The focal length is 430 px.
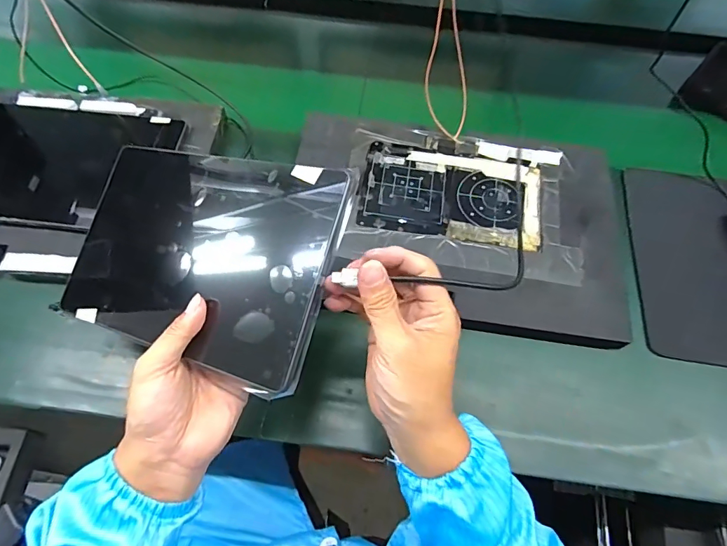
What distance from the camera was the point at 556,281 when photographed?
0.46 m

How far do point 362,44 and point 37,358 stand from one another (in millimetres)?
691

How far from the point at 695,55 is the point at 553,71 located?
201 millimetres

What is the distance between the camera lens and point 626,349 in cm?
45.4

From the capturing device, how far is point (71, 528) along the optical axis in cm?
29.9

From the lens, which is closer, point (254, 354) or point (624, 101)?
point (254, 354)

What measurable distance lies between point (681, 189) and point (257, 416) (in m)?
0.59

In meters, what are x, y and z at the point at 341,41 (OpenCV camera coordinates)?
(-0.041, -0.424, 0.786)

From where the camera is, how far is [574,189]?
51.4cm

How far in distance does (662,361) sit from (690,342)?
0.05 metres

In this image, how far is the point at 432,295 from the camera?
0.30 m

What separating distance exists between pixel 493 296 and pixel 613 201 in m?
0.20

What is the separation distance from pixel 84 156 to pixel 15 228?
0.12 m

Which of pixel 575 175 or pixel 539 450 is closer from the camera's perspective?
pixel 539 450

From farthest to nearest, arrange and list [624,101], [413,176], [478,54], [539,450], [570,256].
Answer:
[478,54] > [624,101] > [413,176] > [570,256] > [539,450]

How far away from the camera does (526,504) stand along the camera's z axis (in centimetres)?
32.4

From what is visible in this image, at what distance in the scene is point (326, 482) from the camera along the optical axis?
3.404 feet

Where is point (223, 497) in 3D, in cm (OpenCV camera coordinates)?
(-17.7, 28.4, 54.3)

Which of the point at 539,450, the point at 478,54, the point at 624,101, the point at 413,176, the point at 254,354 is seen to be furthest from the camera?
the point at 478,54

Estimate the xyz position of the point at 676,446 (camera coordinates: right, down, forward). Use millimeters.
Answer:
(299, 165, 409)

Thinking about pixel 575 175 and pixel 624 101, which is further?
pixel 624 101

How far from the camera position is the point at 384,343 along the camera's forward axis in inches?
11.22

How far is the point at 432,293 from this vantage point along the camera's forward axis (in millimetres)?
300
